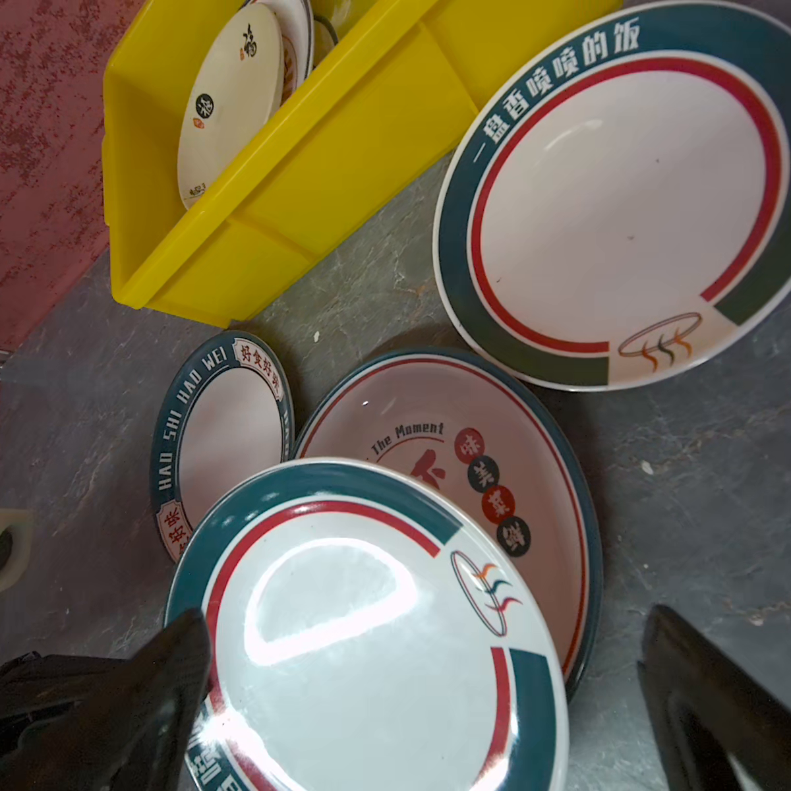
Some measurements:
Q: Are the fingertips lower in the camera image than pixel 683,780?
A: No.
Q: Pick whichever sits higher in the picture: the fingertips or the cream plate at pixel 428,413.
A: The cream plate at pixel 428,413.
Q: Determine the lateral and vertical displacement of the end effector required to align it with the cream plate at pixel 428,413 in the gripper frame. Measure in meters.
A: Right 0.004 m, then down 0.038 m.
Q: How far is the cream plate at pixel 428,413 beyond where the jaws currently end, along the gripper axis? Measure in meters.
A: Approximately 0.158 m.
